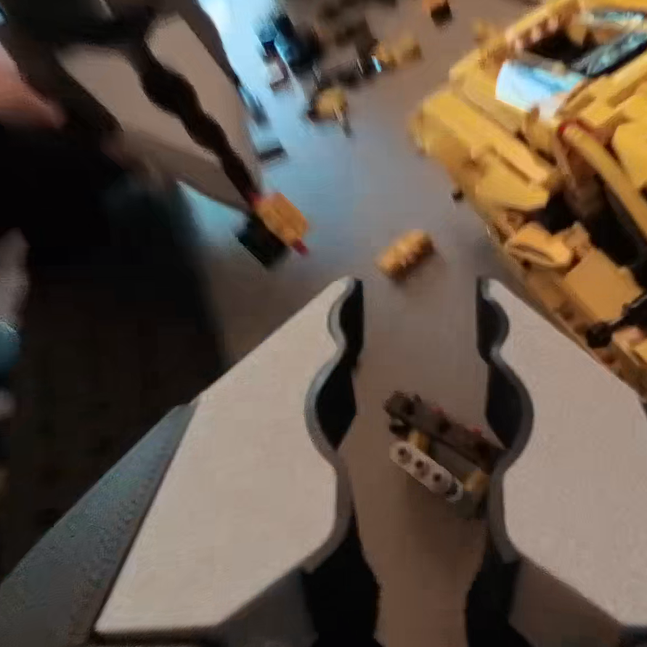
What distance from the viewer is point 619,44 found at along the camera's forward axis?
0.603 feet

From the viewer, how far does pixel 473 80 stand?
9.23 inches

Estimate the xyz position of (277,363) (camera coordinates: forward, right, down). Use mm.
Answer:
(107, -7, 8)

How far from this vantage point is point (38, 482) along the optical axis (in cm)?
26.3

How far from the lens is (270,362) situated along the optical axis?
107 mm

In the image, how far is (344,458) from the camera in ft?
0.736

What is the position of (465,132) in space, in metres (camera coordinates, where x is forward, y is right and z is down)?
(0.222, 0.057, -0.073)

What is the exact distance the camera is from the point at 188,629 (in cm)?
6.5

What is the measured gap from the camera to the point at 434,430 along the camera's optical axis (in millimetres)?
192

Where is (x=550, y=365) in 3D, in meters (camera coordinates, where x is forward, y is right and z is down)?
(0.097, 0.040, 0.008)

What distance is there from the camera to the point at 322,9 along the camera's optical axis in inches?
18.91

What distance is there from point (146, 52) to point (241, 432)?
0.856ft

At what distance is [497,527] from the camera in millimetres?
70
